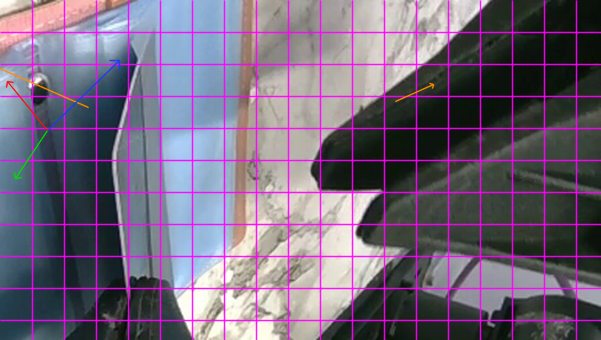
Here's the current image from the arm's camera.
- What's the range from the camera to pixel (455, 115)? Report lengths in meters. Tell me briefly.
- The photo places pixel (455, 115) at a depth of 0.187 metres.
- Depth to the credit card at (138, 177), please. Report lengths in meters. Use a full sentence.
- Looking through the camera, the credit card at (138, 177) is about 0.158 metres away.
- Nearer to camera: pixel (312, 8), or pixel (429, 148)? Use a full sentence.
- In this photo, of pixel (312, 8) and pixel (429, 148), the one closer to the camera is pixel (429, 148).
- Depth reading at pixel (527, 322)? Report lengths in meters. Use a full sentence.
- From the viewpoint of this photo, pixel (527, 322) is 0.443 metres away.
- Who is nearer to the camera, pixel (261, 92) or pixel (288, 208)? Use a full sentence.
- Looking at pixel (261, 92) and pixel (288, 208), the camera sits closer to pixel (261, 92).
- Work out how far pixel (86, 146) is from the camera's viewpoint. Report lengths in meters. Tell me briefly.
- The photo places pixel (86, 146) at a depth of 0.143 metres.
